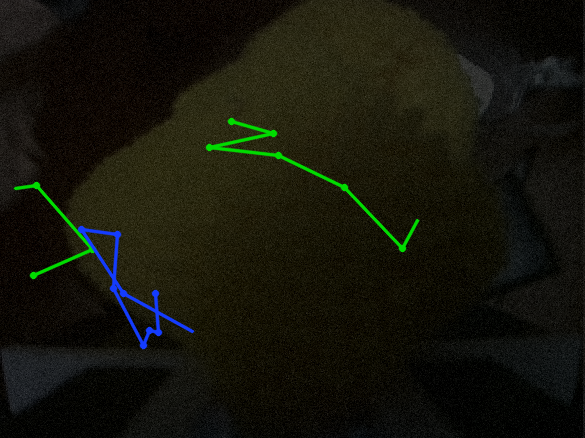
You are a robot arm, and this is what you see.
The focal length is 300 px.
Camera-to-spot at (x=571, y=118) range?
4.6 in.
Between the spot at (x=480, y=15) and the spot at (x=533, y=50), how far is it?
1.2 in.
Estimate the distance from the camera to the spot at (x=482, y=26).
5.0 in.
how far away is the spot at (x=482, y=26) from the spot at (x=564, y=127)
2.3 in.
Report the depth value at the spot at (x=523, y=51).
4.8 in.
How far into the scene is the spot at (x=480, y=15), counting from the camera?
4.9 in.
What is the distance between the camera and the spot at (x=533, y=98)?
4.8 in.
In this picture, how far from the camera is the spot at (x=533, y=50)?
4.8 in.
